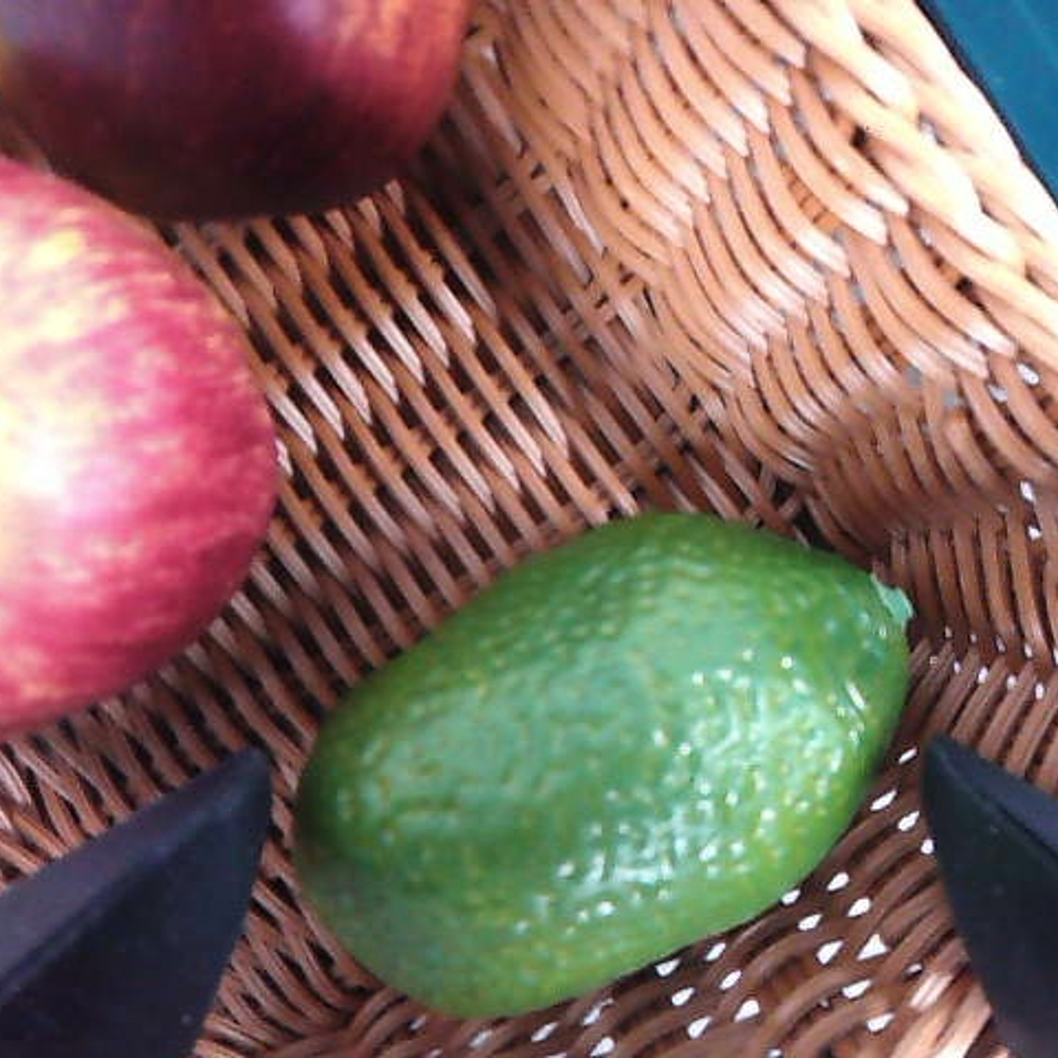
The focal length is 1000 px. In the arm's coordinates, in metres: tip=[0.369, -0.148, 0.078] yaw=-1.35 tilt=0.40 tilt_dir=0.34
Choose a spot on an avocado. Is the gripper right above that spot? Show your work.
Avocado: at (607, 752)
Where the gripper would land: (608, 770)
Error right in the picture ≈ 0.000 m
Error up in the picture ≈ 0.004 m
Picture right, in the arm's axes = (cos(yaw), sin(yaw)) = (cos(-1.35), sin(-1.35)) = (0.219, -0.976)
Picture up, in the arm's axes = (-sin(yaw), cos(yaw)) = (0.976, 0.219)
Move = error right × picture right + error up × picture up = 0.000 × (0.219, -0.976) + 0.004 × (0.976, 0.219) = (0.004, 0.001) m
New position = tip + move = (0.369, -0.148) + (0.004, 0.001) = (0.373, -0.147) m
Length of the move = √(0.004² + 0.001²) = 0.004 m
Lined up (within 0.02 m)? 0.004 < 0.02, so yes
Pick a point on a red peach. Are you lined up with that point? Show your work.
Red peach: at (58, 441)
Where the gripper would land: (608, 770)
Error right in the picture ≈ -0.058 m
Error up in the picture ≈ 0.039 m
Picture right, in the arm's axes = (cos(yaw), sin(yaw)) = (cos(-1.35), sin(-1.35)) = (0.219, -0.976)
Picture up, in the arm's axes = (-sin(yaw), cos(yaw)) = (0.976, 0.219)
Move = error right × picture right + error up × picture up = -0.058 × (0.219, -0.976) + 0.039 × (0.976, 0.219) = (0.025, 0.065) m
New position = tip + move = (0.369, -0.148) + (0.025, 0.065) = (0.394, -0.083) m
Length of the move = √(0.025² + 0.065²) = 0.070 m
Lined up (within 0.02 m)? 0.070 ≥ 0.02, so no
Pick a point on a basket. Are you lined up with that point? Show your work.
Basket: at (761, 289)
Where the gripper would land: (608, 770)
Error right in the picture ≈ 0.021 m
Error up in the picture ≈ 0.063 m
Picture right, in the arm's axes = (cos(yaw), sin(yaw)) = (cos(-1.35), sin(-1.35)) = (0.219, -0.976)
Picture up, in the arm's axes = (-sin(yaw), cos(yaw)) = (0.976, 0.219)
Move = error right × picture right + error up × picture up = 0.021 × (0.219, -0.976) + 0.063 × (0.976, 0.219) = (0.066, -0.007) m
New position = tip + move = (0.369, -0.148) + (0.066, -0.007) = (0.435, -0.155) m
Length of the move = √(0.066² + (-0.007)²) = 0.066 m
Lined up (within 0.02 m)? 0.066 ≥ 0.02, so no
